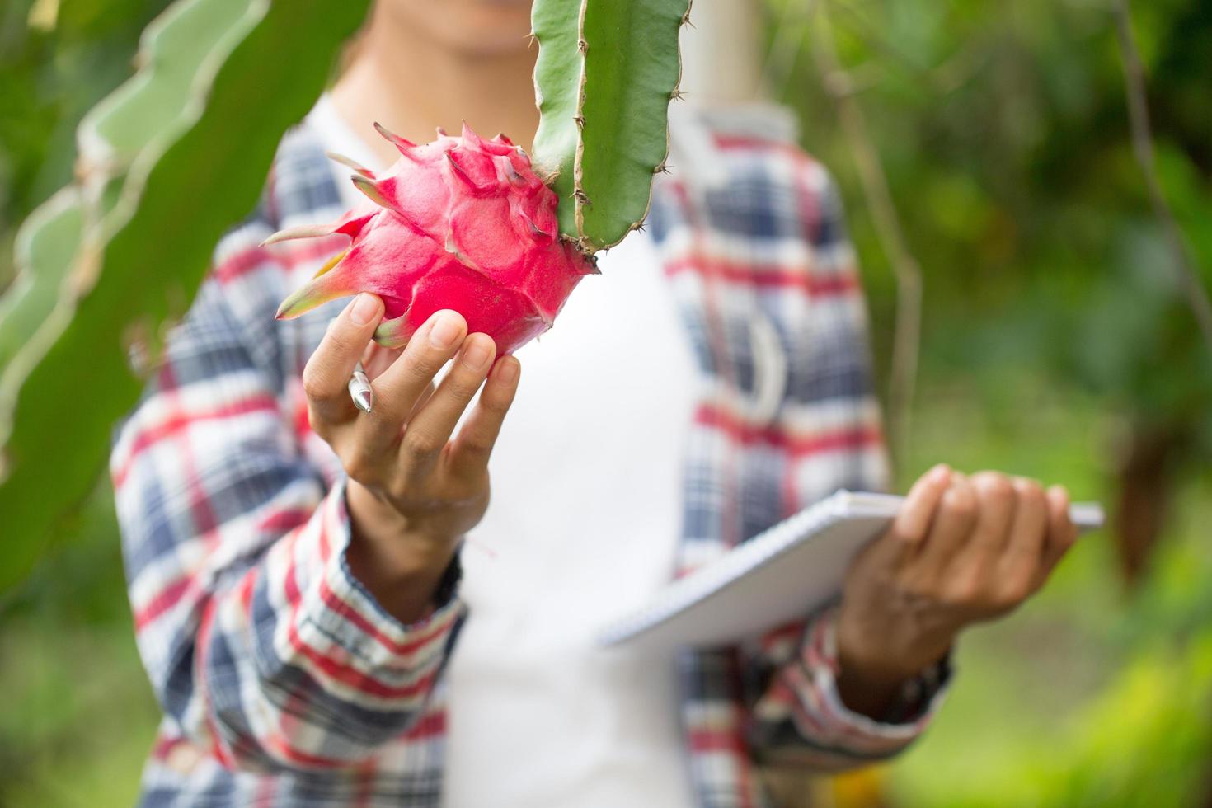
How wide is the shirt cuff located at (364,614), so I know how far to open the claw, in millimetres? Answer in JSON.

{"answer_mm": 95}

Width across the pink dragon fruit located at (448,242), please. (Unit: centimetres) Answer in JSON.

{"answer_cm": 7.6}

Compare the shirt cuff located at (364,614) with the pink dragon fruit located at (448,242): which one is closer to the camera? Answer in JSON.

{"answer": "pink dragon fruit"}

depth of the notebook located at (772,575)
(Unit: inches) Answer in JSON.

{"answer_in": 39.9}

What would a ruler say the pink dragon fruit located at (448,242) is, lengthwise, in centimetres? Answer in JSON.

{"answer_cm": 12.7}

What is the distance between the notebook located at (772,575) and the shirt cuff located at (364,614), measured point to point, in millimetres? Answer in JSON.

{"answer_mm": 221}

